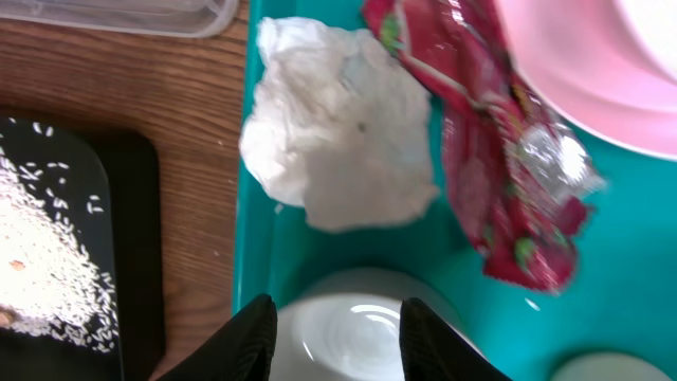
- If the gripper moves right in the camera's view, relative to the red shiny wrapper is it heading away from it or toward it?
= toward it
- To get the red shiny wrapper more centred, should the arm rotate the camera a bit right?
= yes
